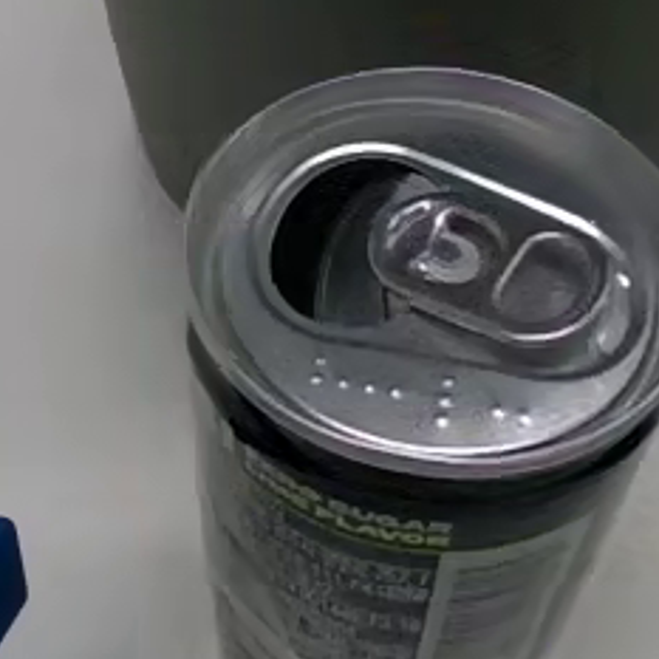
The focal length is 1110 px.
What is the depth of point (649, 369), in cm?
10.7
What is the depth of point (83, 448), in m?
0.207
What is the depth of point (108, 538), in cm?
19.6
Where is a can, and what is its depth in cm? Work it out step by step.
Pixel: (420, 371)
Endpoints: (189, 325), (606, 522)
Size in the image = sqrt((606 - 189)**2 + (522 - 325)**2) = 461 px
Physical size ~ 4.7 cm
Depth = focal length * physical size / size in the image = 1110 * 4.7 / 461 = 11.3 cm
